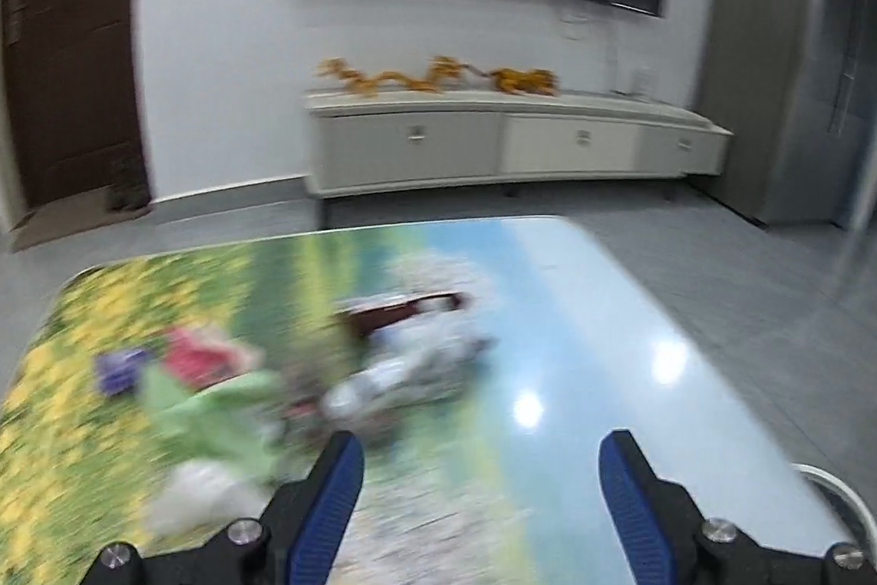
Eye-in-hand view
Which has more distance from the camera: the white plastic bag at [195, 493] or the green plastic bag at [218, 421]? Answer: the green plastic bag
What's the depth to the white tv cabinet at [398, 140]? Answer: 1380 millimetres
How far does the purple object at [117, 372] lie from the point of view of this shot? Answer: 258 millimetres
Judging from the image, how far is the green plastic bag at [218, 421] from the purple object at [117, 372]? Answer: 119 millimetres
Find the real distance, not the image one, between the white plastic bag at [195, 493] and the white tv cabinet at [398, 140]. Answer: 1348 millimetres
